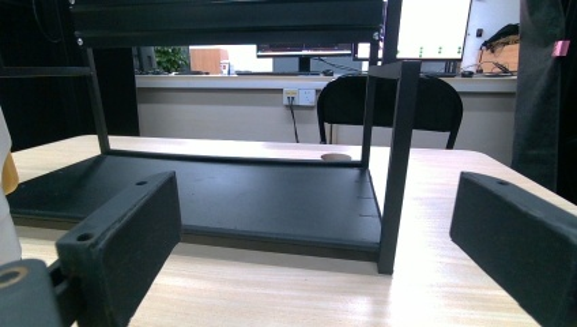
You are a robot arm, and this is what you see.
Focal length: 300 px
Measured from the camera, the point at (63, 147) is 0.55 m away.
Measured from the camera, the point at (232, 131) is 1.70 m away.
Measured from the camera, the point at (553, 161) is 1.14 m away.
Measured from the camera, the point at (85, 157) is 0.49 m away.
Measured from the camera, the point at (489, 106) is 1.43 m away.
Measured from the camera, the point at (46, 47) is 1.34 m away.
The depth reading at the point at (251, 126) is 1.67 m.
